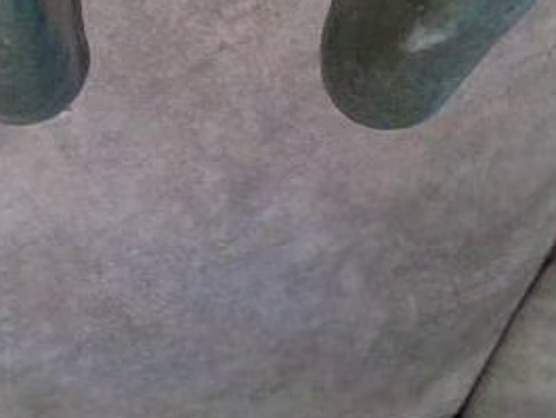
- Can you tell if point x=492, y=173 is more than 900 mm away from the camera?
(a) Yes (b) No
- b
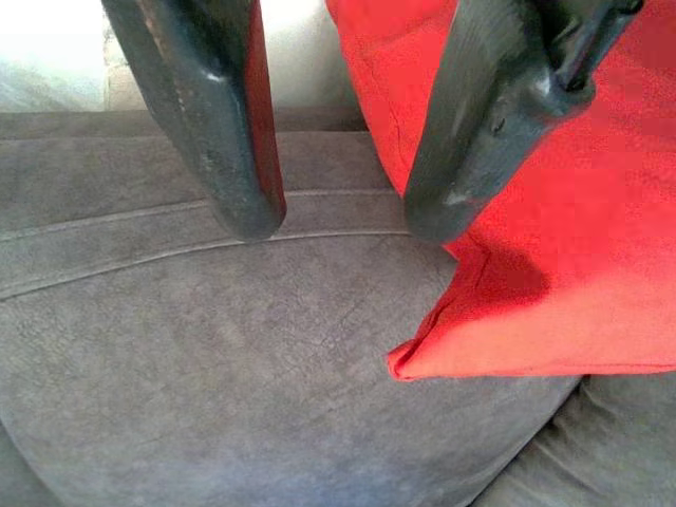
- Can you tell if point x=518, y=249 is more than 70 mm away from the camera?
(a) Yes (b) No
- a
